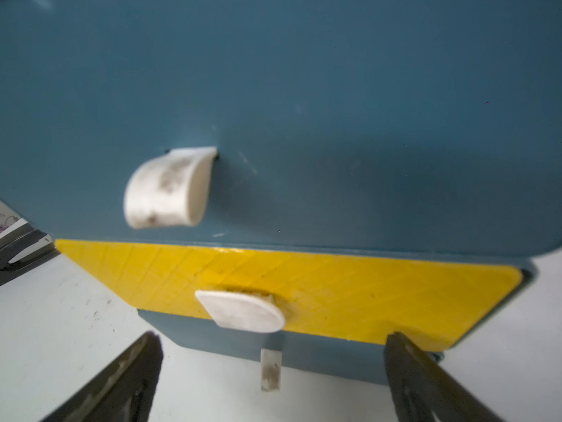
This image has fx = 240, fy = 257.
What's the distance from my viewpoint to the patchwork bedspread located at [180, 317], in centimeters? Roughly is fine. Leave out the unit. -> Not visible
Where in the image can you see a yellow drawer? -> [348, 288]
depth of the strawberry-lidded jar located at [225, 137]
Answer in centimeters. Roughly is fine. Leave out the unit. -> Can't see any strawberry-lidded jar
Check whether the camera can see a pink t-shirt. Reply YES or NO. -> NO
